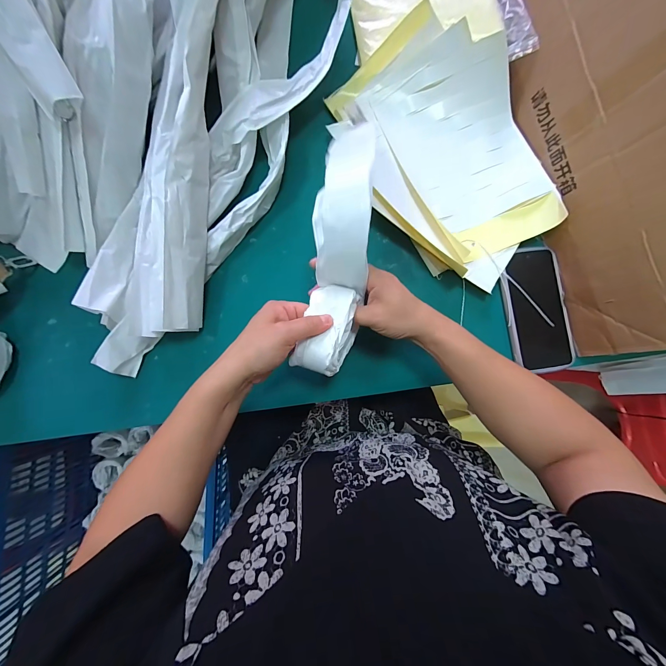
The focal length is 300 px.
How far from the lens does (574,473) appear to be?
0.844 ft

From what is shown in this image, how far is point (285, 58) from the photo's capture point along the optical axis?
1.409ft

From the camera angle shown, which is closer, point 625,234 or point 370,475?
point 370,475

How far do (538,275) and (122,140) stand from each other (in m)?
0.57

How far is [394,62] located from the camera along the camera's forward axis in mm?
422

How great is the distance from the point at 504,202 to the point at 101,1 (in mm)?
511

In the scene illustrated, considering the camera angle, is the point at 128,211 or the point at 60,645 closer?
the point at 60,645

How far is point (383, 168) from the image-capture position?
426 millimetres

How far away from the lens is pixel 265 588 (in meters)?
0.18

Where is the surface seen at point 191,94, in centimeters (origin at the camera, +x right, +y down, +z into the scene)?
(-15.4, -26.0, 32.6)

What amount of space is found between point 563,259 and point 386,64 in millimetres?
370

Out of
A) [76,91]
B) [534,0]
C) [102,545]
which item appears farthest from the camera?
[534,0]

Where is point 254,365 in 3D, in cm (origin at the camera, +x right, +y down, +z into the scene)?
(-7.2, 3.0, 27.5)

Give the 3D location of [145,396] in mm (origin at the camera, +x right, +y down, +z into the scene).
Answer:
(-247, 84, 394)

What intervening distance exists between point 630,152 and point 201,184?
0.49 m

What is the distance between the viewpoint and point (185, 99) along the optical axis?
1.047 feet

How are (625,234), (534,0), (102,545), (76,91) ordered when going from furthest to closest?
(534,0), (625,234), (76,91), (102,545)

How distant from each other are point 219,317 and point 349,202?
0.22m

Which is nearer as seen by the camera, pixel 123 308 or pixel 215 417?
pixel 215 417

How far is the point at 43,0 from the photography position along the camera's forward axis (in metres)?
0.28

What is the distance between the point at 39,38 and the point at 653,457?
1.28 metres

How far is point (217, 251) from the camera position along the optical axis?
0.38 m

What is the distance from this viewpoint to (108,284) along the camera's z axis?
34.1 centimetres
